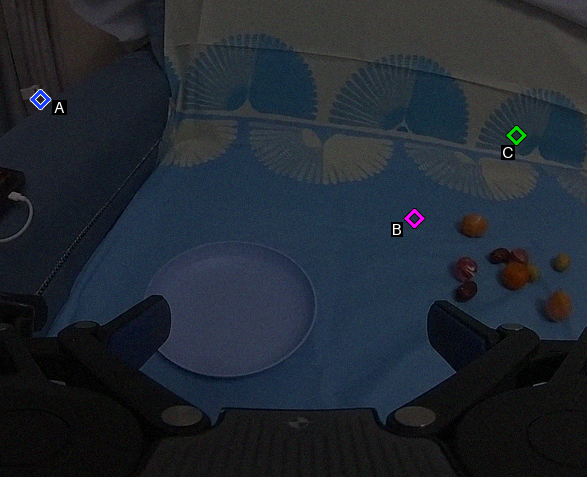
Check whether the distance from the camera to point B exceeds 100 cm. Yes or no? no
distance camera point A 78.3 cm
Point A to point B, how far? 88.5 cm
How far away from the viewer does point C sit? 70.4 cm
